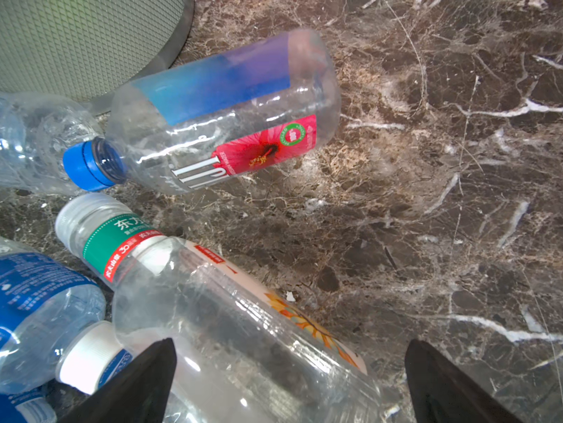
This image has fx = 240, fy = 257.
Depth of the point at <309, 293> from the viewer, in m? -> 0.172 m
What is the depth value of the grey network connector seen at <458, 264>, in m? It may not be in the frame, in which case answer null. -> null
